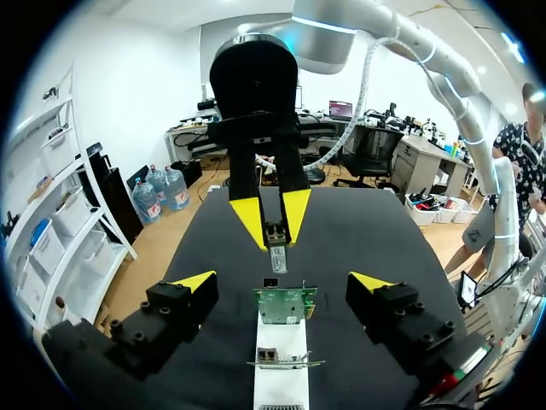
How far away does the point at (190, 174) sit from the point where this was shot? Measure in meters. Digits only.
2.183
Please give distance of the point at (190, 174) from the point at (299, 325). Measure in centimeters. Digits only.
239.6
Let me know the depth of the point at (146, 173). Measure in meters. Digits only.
1.820
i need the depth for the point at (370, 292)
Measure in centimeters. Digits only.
7.3
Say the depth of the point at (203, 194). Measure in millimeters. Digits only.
2025
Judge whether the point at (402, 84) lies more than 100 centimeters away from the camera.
yes
